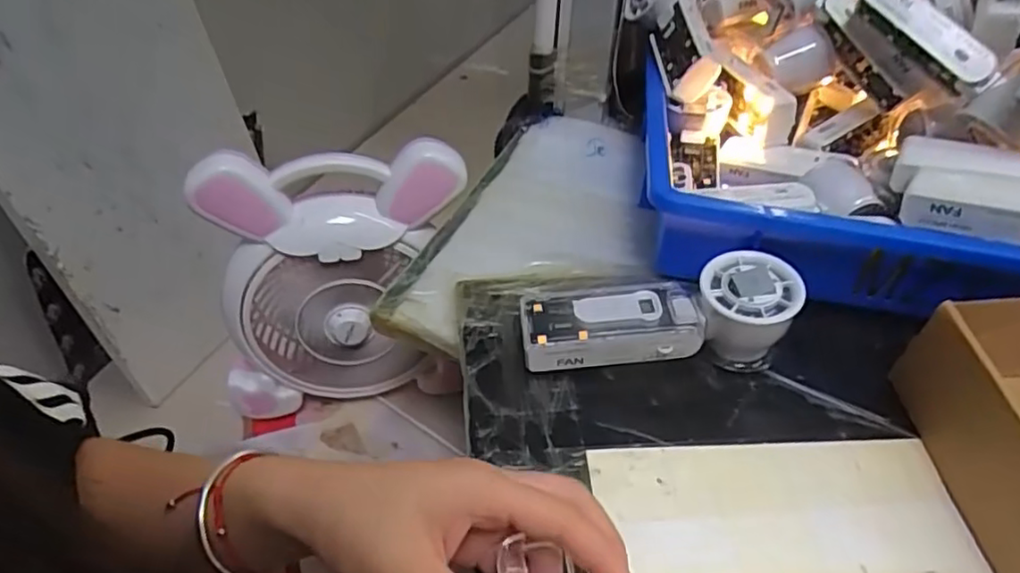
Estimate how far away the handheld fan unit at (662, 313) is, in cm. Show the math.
Endpoints: (520, 308), (805, 304)
True size ≈ 17.4 cm
Size in pixels = √((805 − 520)² + (308 − 304)²) = 285 px
Focal length ≈ 640 px
Depth = focal length × true size / size in pixels = 640 × 17.4 / 285 = 39.1 cm
